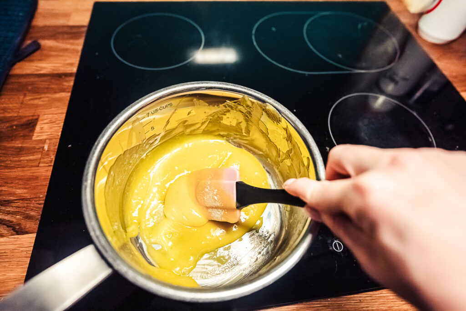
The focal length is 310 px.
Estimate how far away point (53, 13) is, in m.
0.465
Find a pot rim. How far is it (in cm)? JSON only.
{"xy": [165, 286], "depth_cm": 21.1}
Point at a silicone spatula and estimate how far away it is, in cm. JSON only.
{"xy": [236, 195], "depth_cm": 29.7}
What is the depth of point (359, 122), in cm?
39.2
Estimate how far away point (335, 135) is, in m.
0.371
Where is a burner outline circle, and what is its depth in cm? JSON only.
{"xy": [304, 36], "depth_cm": 47.1}
